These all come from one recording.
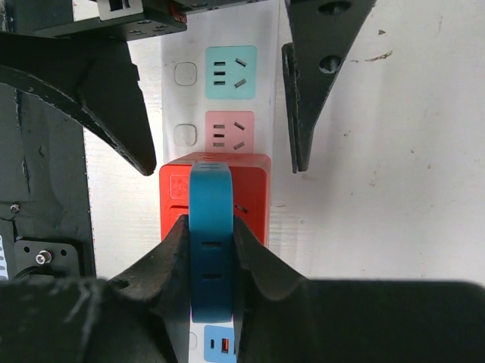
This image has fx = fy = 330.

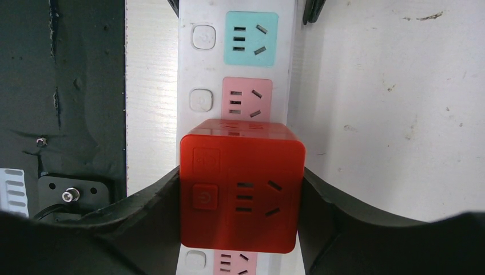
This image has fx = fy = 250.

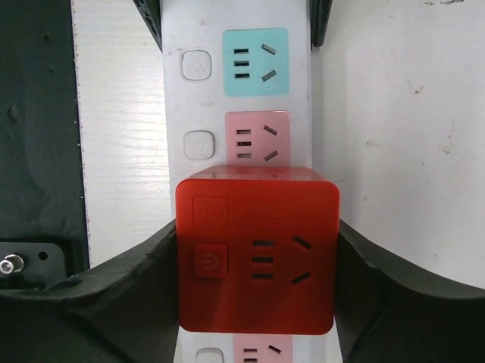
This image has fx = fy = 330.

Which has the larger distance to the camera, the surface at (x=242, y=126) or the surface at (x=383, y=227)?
surface at (x=383, y=227)
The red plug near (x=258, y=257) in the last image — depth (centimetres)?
11.4
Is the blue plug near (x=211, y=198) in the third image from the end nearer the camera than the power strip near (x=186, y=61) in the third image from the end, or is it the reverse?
blue plug
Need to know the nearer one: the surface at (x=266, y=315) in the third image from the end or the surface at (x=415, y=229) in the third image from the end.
surface at (x=266, y=315) in the third image from the end
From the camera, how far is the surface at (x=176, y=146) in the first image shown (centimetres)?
22.8
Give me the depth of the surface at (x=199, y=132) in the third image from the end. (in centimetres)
22.5
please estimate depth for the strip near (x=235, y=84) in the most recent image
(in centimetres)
17.1
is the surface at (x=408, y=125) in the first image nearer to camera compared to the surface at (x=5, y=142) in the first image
yep
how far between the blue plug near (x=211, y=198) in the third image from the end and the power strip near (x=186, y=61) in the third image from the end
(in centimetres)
12.9
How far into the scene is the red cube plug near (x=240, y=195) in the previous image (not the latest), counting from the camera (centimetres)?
11.5
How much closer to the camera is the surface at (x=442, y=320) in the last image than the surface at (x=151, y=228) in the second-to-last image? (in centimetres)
3.5
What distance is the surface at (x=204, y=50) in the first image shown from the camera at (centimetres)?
21.3
